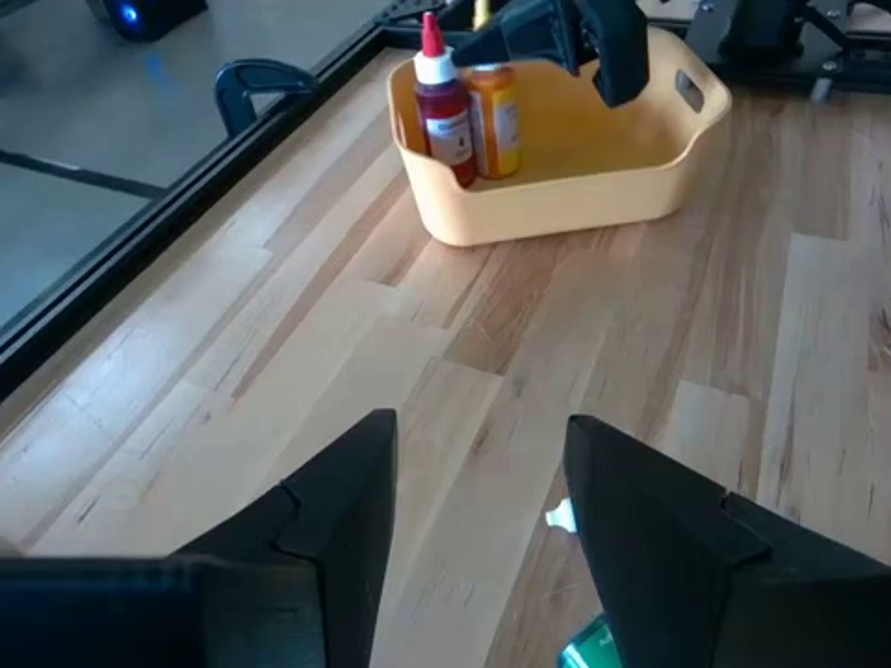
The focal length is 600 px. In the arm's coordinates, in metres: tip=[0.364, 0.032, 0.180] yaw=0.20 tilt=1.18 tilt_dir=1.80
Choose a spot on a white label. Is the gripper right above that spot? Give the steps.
White label: at (448, 130)
Going straight down, the gripper lands: below the image
Error right in the image ≈ -0.012 m
Error up in the image ≈ 0.326 m
Image right, in the arm's axes = (cos(yaw), sin(yaw)) = (cos(0.20), sin(0.20)) = (0.980, 0.199)
Image up, in the arm's axes = (-sin(yaw), cos(yaw)) = (-0.199, 0.980)
Move = error right × image right + error up × image up = -0.012 × (0.980, 0.199) + 0.326 × (-0.199, 0.980) = (-0.077, 0.317) m
Target = tip + move = (0.364, 0.032) + (-0.077, 0.317) = (0.287, 0.349) m
Distance to move = √((-0.077)² + 0.317²) = 0.326 m
Lined up (within 0.02 m)? 0.326 ≥ 0.02, so no
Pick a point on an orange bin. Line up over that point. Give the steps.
Orange bin: at (643, 141)
Going straight down, the gripper lands: below the image
Error right in the image ≈ 0.136 m
Error up in the image ≈ 0.373 m
Image right, in the arm's axes = (cos(yaw), sin(yaw)) = (cos(0.20), sin(0.20)) = (0.980, 0.199)
Image up, in the arm's axes = (-sin(yaw), cos(yaw)) = (-0.199, 0.980)
Move = error right × image right + error up × image up = 0.136 × (0.980, 0.199) + 0.373 × (-0.199, 0.980) = (0.059, 0.393) m
Target = tip + move = (0.364, 0.032) + (0.059, 0.393) = (0.423, 0.425) m
Distance to move = √(0.059² + 0.393²) = 0.397 m
Lined up before moving (within 0.02 m)? 0.397 ≥ 0.02, so no
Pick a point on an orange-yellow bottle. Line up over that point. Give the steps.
Orange-yellow bottle: at (490, 80)
Going straight down, the gripper lands: below the image
Error right in the image ≈ 0.018 m
Error up in the image ≈ 0.342 m
Image right, in the arm's axes = (cos(yaw), sin(yaw)) = (cos(0.20), sin(0.20)) = (0.980, 0.199)
Image up, in the arm's axes = (-sin(yaw), cos(yaw)) = (-0.199, 0.980)
Move = error right × image right + error up × image up = 0.018 × (0.980, 0.199) + 0.342 × (-0.199, 0.980) = (-0.050, 0.339) m
Target = tip + move = (0.364, 0.032) + (-0.050, 0.339) = (0.314, 0.371) m
Distance to move = √((-0.050)² + 0.339²) = 0.343 m
Lined up before moving (within 0.02 m)? 0.343 ≥ 0.02, so no
